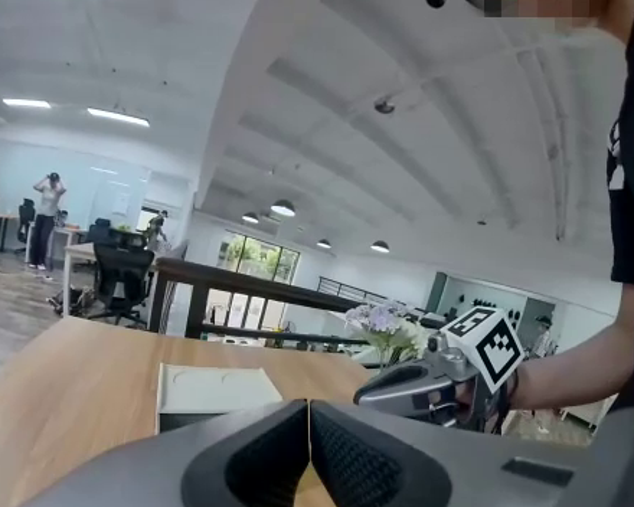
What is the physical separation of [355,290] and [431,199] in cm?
353.3

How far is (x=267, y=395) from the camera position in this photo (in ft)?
1.30

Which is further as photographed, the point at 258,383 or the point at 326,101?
the point at 326,101

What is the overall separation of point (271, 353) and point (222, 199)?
6.41 metres

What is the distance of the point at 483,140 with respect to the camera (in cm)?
278.8

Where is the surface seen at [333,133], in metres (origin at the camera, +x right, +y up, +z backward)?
(0.300, 2.179, -3.812)

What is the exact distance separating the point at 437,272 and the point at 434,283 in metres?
0.34

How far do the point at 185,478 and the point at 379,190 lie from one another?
18.471 feet

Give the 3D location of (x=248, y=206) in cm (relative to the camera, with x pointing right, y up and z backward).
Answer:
(-207.6, 147.4, -658.1)

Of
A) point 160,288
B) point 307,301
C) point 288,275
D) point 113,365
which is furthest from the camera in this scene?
point 288,275

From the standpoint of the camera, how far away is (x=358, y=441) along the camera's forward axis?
0.06 meters

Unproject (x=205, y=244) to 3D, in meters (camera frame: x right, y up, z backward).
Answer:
(-3.318, 0.360, -6.137)

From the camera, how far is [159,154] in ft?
13.18

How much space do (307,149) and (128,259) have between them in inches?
152.49

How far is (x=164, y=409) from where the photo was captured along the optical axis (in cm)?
25.2

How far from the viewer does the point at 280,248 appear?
689.7cm

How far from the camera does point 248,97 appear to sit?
3.27 metres

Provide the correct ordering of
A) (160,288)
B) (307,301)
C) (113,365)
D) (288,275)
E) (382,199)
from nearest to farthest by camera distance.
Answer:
(113,365) → (160,288) → (307,301) → (382,199) → (288,275)

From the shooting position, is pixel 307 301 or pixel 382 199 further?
pixel 382 199

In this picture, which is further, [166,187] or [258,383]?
[166,187]

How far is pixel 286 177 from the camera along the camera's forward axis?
556.9 cm

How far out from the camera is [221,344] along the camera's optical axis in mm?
717

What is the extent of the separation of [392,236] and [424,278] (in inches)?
65.35
